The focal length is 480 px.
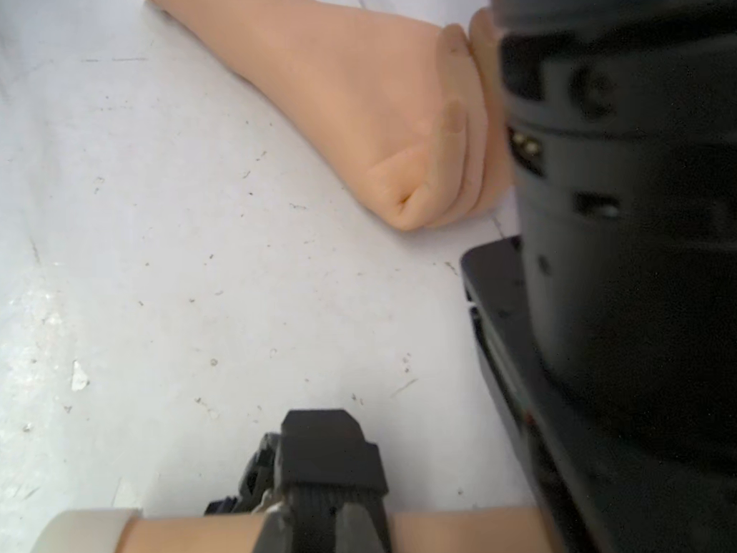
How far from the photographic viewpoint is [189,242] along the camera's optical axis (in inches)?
7.31

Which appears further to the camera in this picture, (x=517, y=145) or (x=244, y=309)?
(x=244, y=309)

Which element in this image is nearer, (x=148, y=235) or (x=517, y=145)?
(x=517, y=145)

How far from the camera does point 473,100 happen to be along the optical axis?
6.72 inches

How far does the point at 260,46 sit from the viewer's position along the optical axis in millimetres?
196

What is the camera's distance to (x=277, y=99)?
0.205 metres

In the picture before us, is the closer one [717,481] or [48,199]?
[717,481]

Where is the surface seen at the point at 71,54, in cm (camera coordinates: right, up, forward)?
(-13.8, 9.6, 20.4)

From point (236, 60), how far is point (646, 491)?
202mm

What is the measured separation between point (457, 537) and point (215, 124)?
0.584ft

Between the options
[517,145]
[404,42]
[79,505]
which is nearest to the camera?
[517,145]

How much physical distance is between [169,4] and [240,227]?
0.104 meters

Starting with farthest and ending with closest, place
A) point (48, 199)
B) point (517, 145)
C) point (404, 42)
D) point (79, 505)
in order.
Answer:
1. point (404, 42)
2. point (48, 199)
3. point (79, 505)
4. point (517, 145)

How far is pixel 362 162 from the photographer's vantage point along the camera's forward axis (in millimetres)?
191

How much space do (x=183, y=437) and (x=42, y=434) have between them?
4.5 centimetres

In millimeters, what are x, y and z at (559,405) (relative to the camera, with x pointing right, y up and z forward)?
(32, -20, 87)

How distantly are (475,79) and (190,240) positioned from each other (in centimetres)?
12.0

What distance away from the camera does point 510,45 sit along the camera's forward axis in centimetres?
6.4

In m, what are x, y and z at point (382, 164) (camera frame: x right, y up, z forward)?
(0.004, 0.041, 0.189)

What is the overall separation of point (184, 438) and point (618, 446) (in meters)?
0.132

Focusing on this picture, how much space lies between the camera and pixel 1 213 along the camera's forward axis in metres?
0.170

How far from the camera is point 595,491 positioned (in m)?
0.074

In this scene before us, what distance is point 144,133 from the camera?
0.199 m
